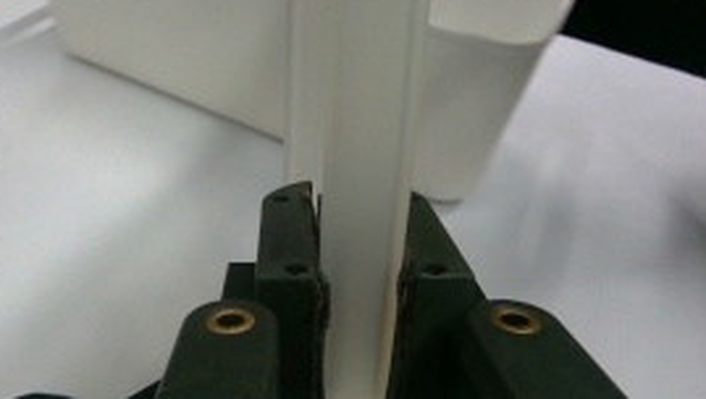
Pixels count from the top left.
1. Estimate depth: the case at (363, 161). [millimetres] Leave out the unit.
72
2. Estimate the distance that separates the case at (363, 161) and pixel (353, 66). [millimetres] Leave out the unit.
12
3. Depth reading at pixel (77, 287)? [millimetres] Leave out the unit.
224
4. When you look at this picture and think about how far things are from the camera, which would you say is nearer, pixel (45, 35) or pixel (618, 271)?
pixel (618, 271)
